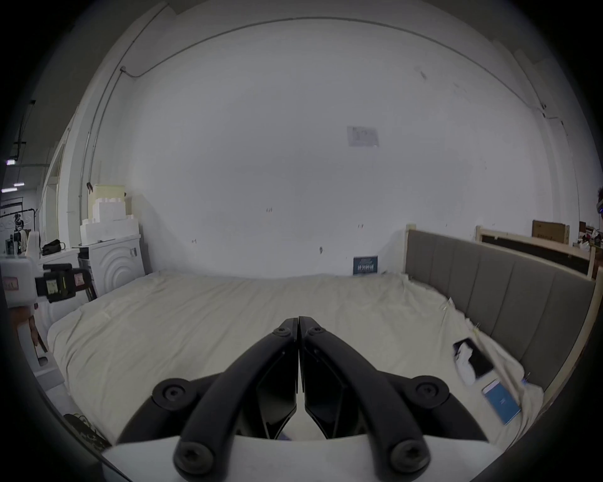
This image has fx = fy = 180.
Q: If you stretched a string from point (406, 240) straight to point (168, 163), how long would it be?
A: about 77.6 inches
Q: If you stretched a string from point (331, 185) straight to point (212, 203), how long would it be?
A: about 34.0 inches
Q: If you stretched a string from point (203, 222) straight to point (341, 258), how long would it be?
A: about 41.1 inches
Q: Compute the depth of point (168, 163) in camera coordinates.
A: about 45.8 inches
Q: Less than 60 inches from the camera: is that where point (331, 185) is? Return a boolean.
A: true
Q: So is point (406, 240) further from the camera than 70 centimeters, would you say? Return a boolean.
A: true
